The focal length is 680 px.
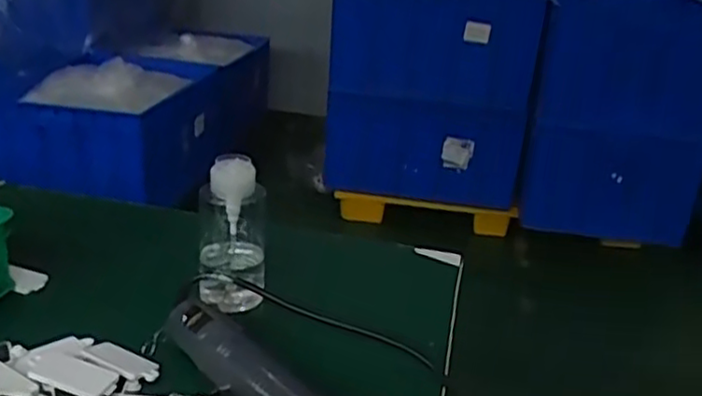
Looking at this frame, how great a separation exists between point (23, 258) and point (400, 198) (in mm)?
1683

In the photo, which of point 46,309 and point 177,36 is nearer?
point 46,309

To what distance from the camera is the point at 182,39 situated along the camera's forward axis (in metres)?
2.62

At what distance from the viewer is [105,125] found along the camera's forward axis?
1800 mm

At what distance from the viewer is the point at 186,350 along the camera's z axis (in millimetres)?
546

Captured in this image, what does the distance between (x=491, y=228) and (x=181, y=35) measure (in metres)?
1.38

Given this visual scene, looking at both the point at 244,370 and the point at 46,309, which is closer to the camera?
the point at 244,370

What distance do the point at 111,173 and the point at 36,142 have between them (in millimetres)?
222

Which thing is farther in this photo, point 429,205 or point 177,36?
point 177,36

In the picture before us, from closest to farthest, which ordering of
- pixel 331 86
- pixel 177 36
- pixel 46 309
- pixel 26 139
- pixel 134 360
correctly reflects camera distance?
pixel 134 360
pixel 46 309
pixel 26 139
pixel 331 86
pixel 177 36

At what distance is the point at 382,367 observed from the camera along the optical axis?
55.3cm

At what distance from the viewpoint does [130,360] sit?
54.6cm

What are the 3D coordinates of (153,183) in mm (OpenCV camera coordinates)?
(-531, -39, 1841)

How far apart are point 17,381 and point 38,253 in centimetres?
19.6

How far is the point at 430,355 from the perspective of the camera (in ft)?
1.93

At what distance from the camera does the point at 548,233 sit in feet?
7.75

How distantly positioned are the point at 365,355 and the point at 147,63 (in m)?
2.04

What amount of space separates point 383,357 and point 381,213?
5.822 feet

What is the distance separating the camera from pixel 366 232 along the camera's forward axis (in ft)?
7.78

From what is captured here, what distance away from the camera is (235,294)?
64.5 cm

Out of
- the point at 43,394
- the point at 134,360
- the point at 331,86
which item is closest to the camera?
the point at 43,394

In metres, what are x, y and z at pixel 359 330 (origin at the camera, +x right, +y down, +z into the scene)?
(0.008, 0.112, 0.582)

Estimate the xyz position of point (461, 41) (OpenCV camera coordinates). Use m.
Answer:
(0.343, -0.485, 2.122)
